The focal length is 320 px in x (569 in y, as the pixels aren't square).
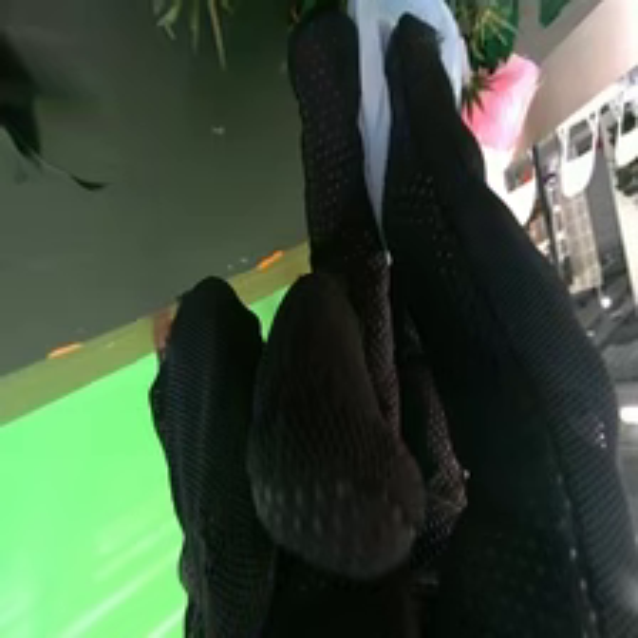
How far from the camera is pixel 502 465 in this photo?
60 millimetres

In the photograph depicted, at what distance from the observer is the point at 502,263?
62 millimetres

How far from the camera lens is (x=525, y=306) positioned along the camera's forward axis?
61 millimetres

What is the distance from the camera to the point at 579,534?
54 millimetres

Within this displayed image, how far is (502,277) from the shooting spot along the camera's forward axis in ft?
0.203

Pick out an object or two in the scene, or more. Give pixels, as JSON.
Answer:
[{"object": "pink flower", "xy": [505, 101]}]

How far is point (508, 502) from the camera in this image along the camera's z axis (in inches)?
2.34

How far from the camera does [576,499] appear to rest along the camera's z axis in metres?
0.054
